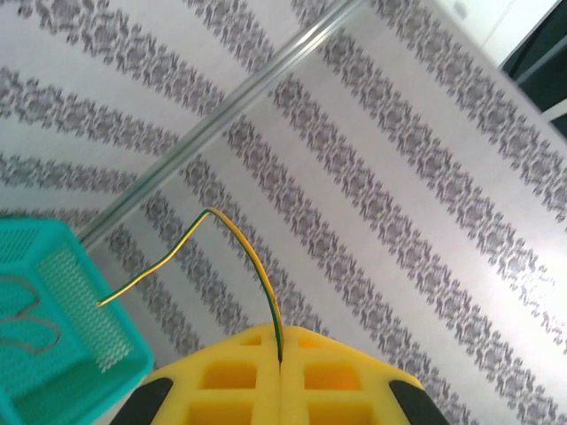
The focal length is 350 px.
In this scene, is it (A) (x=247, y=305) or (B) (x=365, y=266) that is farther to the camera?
(A) (x=247, y=305)

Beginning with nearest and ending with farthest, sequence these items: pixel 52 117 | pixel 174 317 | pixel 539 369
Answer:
pixel 52 117, pixel 539 369, pixel 174 317

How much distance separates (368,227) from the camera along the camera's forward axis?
2.305ft

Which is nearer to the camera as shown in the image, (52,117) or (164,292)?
(52,117)

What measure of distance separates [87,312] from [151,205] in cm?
27.4

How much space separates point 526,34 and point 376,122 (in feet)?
7.536

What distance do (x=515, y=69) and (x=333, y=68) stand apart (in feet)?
9.651

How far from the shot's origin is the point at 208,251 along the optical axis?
0.797 metres

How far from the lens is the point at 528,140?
2.039 feet

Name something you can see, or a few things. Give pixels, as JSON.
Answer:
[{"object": "cable", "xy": [244, 241]}]

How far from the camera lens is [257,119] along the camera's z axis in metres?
0.756

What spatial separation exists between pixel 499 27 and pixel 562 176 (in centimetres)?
236.5

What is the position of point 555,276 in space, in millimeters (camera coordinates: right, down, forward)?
(499, 110, 620)

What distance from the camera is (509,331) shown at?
2.106 ft

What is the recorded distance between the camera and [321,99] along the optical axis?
2.359ft

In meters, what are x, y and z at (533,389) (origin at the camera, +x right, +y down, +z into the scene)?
(0.473, 0.321, 0.636)

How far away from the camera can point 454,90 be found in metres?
0.651

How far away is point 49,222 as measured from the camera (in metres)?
0.660
